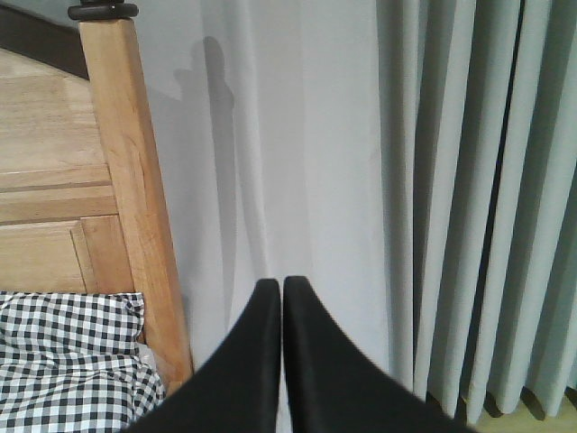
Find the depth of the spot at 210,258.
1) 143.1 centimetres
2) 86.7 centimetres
2)

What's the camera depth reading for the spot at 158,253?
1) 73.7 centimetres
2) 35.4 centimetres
1)

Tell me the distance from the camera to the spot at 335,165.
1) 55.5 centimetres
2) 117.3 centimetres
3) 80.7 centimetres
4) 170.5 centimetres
3)

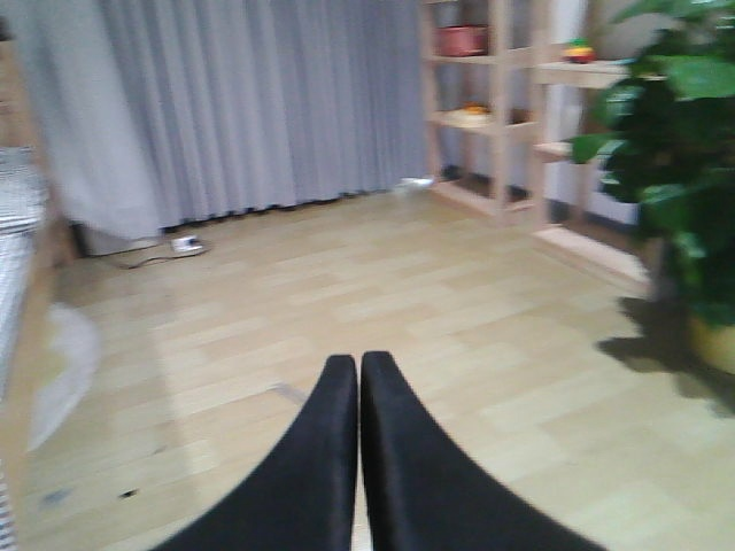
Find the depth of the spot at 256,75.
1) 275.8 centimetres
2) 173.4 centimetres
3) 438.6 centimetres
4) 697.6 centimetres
1)

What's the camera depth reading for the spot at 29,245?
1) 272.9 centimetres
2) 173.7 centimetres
2)

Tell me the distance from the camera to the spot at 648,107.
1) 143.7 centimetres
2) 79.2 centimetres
1)

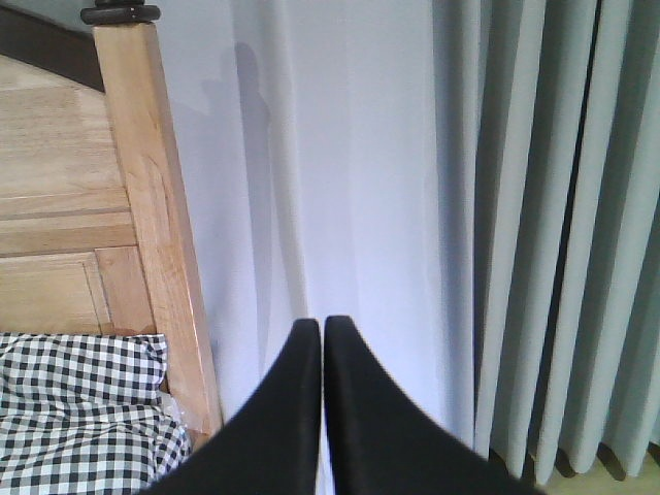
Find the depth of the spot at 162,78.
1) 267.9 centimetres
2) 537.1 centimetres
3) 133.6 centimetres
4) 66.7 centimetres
4)

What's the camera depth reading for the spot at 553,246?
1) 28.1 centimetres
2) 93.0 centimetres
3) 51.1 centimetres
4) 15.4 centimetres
2)

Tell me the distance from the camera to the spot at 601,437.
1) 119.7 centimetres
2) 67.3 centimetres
1)

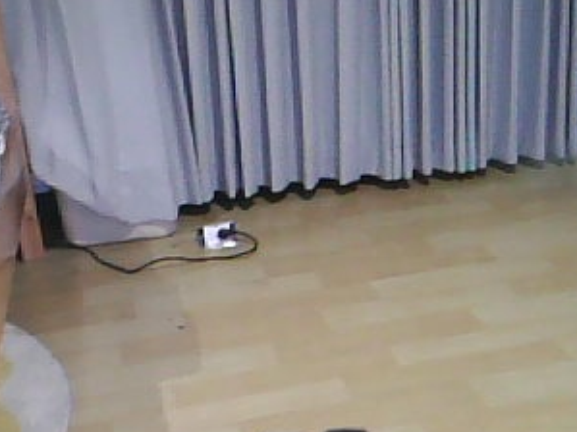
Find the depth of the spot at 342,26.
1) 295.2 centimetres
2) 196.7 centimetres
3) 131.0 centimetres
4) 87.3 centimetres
1)

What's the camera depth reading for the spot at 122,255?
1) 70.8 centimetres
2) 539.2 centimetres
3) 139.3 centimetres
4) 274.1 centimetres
4)

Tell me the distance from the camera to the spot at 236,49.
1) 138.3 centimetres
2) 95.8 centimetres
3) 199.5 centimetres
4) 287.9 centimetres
4)

